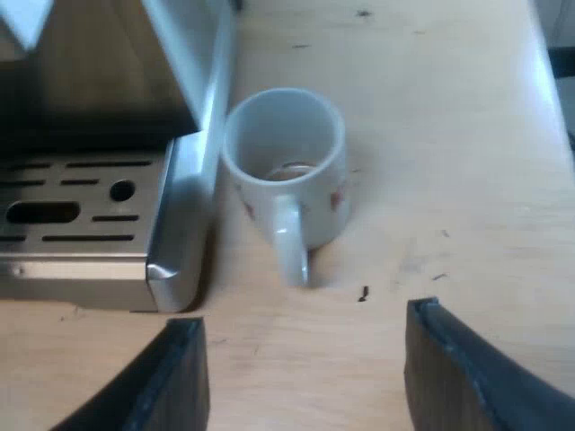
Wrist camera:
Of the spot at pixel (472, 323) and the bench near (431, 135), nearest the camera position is the spot at pixel (472, 323).
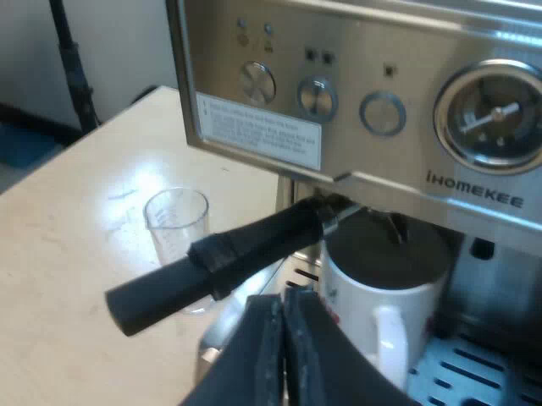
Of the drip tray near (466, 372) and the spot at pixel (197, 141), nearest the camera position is the spot at pixel (197, 141).
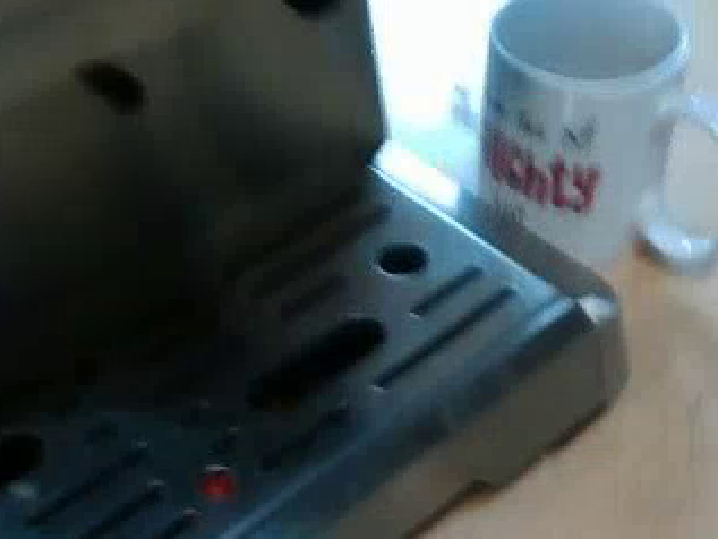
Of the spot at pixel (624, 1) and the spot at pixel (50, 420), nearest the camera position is the spot at pixel (50, 420).
